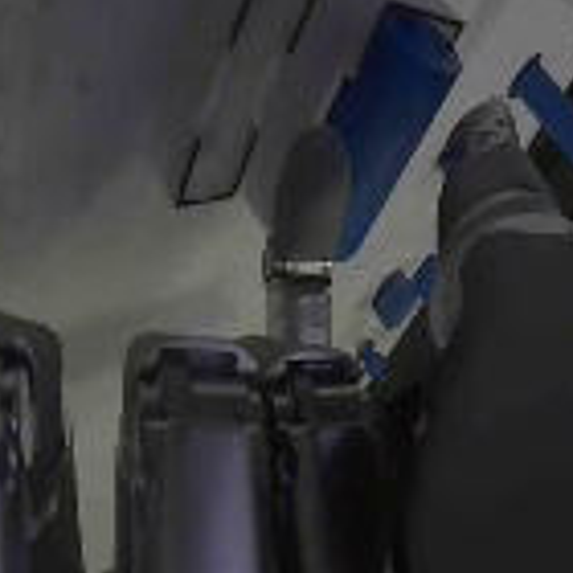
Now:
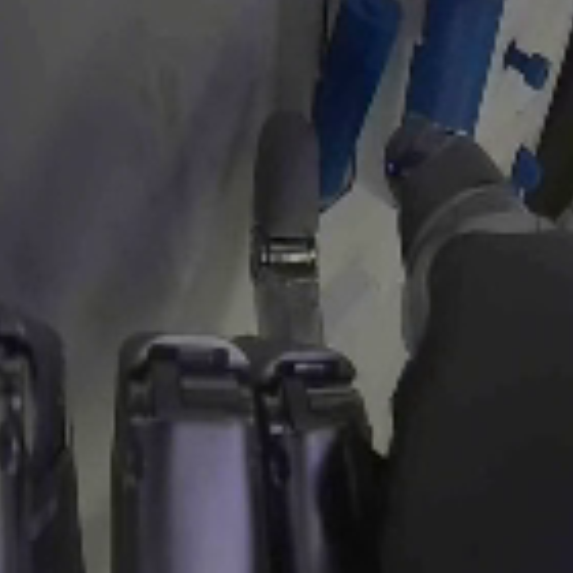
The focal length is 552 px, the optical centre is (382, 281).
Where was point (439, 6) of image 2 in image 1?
[386, 50]
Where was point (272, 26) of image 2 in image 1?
out of view
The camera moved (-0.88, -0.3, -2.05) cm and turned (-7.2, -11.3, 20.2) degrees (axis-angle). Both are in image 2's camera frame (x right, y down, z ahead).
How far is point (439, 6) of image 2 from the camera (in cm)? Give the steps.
Match in image 1: (386, 50)
Lens distortion: too large to triangulate
Depth by eye ≈ 14.1 cm
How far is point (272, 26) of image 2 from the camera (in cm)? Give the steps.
Match in image 1: out of view, so can't triangulate
Depth by eye ≈ 12.3 cm
